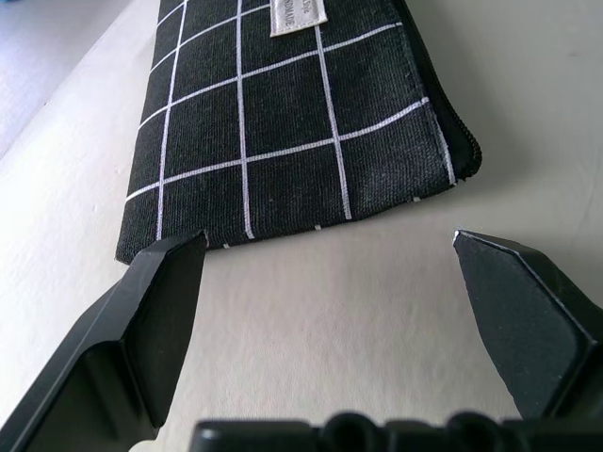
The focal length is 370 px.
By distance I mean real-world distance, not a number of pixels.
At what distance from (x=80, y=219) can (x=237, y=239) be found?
10.9 centimetres

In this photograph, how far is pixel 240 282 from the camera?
153 mm

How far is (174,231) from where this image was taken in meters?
0.159

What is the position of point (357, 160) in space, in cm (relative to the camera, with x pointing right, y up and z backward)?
(2.2, 2.6, -14.8)

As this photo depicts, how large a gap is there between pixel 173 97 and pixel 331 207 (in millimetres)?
106

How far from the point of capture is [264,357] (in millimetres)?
137

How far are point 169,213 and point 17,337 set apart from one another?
0.103 m

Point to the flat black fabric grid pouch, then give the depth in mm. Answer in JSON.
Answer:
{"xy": [283, 122], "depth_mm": 162}

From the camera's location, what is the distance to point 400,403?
0.116 meters

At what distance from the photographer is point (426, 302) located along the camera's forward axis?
0.126m

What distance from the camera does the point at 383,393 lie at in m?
0.119

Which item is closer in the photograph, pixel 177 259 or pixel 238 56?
pixel 177 259

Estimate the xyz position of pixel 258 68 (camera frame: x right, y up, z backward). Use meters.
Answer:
(-0.021, 0.075, -0.178)

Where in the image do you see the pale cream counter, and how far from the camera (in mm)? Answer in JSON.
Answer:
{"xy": [329, 319], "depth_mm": 135}

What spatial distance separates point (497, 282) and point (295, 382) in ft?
0.252

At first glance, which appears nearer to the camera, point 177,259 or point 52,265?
point 177,259

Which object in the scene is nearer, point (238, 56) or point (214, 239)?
point (214, 239)

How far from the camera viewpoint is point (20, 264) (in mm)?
204

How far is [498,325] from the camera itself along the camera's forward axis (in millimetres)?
84
